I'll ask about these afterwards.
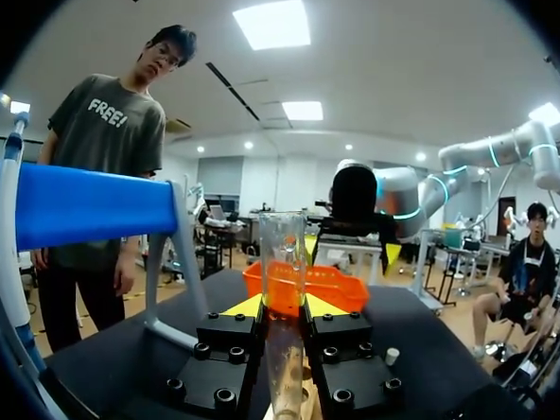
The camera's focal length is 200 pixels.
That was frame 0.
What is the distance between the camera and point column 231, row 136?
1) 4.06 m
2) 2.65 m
1)

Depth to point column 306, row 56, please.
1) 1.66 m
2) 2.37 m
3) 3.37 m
1)

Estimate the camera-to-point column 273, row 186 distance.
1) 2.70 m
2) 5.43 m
2)

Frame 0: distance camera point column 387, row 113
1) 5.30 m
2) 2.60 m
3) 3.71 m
2)

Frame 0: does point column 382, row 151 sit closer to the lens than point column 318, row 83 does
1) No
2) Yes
1)

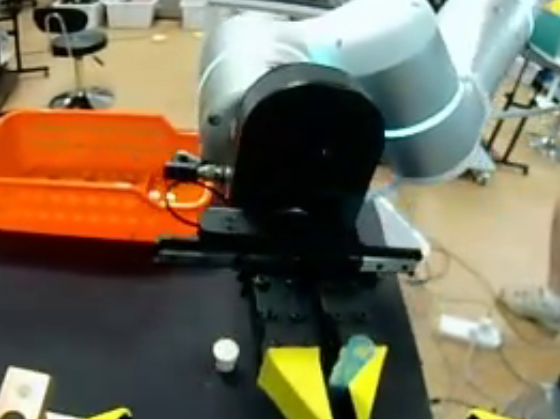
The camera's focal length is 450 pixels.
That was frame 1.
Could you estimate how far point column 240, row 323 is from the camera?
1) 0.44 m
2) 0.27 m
1)

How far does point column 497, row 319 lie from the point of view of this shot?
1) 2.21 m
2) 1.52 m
2)

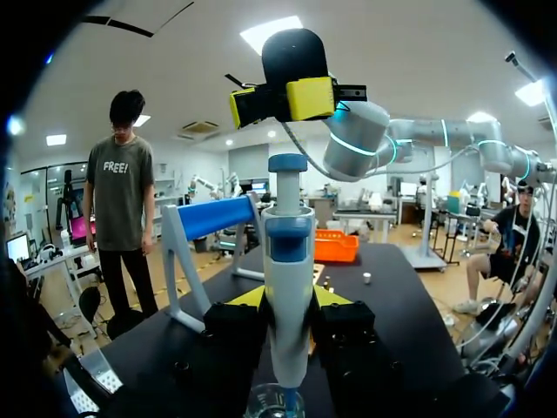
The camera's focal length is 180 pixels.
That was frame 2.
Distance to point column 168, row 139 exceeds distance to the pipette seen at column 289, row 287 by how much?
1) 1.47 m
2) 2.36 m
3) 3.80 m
3)

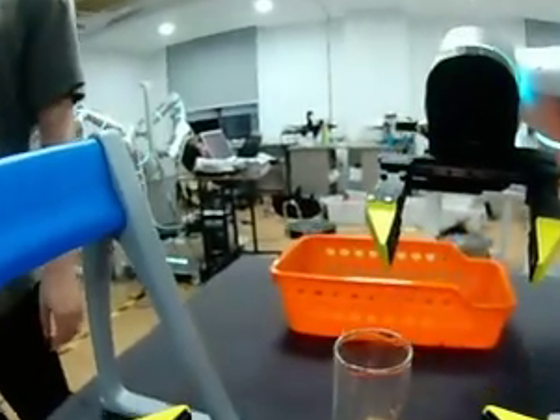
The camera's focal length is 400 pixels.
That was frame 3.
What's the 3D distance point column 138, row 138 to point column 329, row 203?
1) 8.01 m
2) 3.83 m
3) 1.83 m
3)

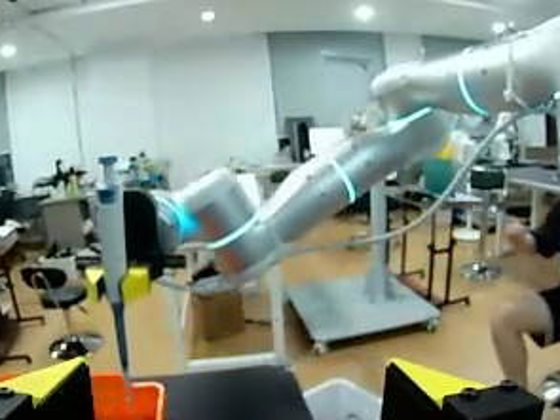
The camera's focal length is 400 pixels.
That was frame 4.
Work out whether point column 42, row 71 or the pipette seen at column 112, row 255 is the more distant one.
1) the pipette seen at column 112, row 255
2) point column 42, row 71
2)

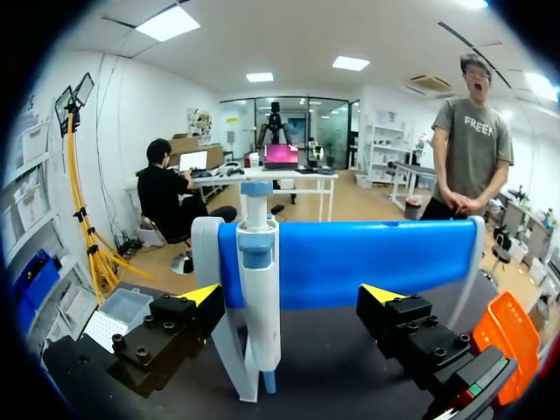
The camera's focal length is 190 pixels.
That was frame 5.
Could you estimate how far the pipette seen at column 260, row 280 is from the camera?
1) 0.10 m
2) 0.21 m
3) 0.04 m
1)

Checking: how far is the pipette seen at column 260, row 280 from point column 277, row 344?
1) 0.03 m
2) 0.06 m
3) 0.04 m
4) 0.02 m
2)

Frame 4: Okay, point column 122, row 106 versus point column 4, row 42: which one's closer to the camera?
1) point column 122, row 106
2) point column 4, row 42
2)

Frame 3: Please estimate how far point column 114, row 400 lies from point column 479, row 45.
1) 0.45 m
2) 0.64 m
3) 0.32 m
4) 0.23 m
1)

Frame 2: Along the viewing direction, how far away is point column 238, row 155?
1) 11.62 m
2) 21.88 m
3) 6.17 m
3)

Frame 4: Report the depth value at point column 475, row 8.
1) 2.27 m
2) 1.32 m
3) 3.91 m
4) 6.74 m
3)

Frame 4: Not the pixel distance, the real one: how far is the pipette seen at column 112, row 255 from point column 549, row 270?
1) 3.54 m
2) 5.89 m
1)

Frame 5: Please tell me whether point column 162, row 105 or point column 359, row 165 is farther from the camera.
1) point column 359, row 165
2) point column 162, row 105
1)

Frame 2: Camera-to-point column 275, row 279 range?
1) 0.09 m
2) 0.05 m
1)

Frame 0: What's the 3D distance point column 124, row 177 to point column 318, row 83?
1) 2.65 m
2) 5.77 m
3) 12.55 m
1)

